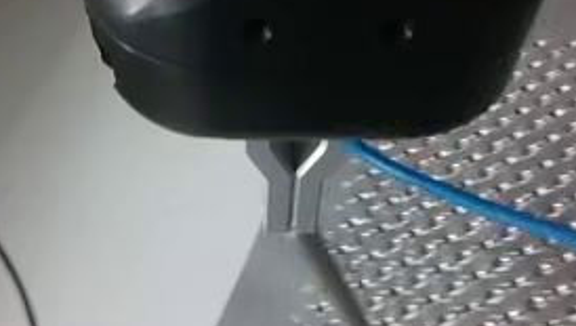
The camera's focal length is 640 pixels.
Operator: Estimate depth: the spot at pixel column 24, row 95. Tell me briefly.
Robot: That's 1.92 metres.
Operator: The spot at pixel column 66, row 308 and the spot at pixel column 383, row 297: which one is nearer to the camera? Tell me briefly.
Robot: Looks like the spot at pixel column 383, row 297.
Operator: Distance of the spot at pixel column 78, row 171 from the lens? Tell me briefly.
Robot: 1.59 metres or so.
Operator: is the spot at pixel column 272, row 282 further away than 1 metre from cam
Return a boolean.
Robot: false
Operator: How far off is the spot at pixel column 337, row 234 from whoever took this picture? Tell me briefly.
Robot: Looks like 0.41 metres.
Operator: How far back from the lens is the spot at pixel column 141, row 230? Tell me briefly.
Robot: The spot at pixel column 141, row 230 sits about 1.39 metres away.
